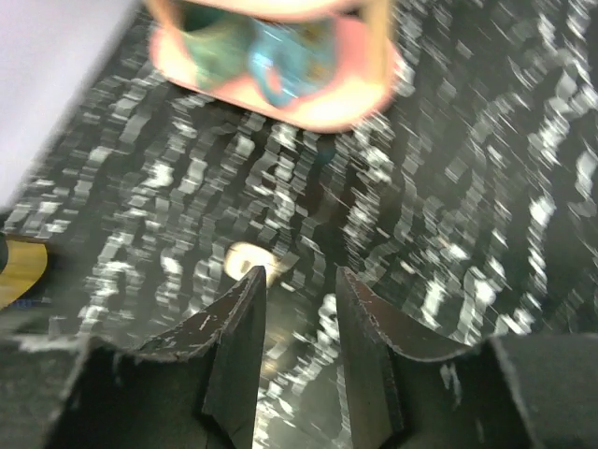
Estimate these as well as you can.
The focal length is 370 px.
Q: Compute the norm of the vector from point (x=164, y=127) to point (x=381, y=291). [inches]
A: 15.8
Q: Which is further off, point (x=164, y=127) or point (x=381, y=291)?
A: point (x=164, y=127)
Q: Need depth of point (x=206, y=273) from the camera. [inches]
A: 17.8
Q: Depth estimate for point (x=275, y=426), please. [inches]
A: 14.7
